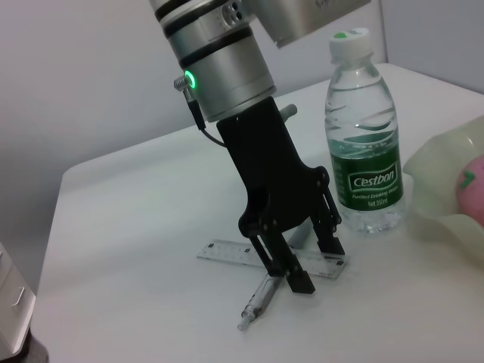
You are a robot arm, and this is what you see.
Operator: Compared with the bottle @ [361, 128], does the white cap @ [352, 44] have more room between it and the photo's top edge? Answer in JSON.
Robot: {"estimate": "no"}
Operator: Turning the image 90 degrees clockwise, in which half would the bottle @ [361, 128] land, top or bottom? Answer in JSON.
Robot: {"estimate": "bottom"}
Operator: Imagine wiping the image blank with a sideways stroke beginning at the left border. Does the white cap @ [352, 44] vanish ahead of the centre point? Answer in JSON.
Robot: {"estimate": "no"}
